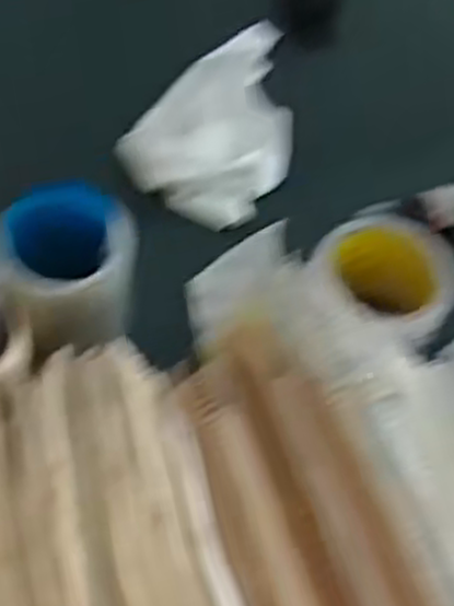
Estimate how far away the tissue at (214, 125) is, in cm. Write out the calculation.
Edge pixels: (280, 33), (135, 185)
Actual size ~ 18.7 cm
Size in the image = sqrt((280 - 135)**2 + (185 - 33)**2) = 210 px
Focal length ~ 860 px
Distance from the camera = focal length * actual size / size in the image = 860 * 18.7 / 210 = 76.6 cm
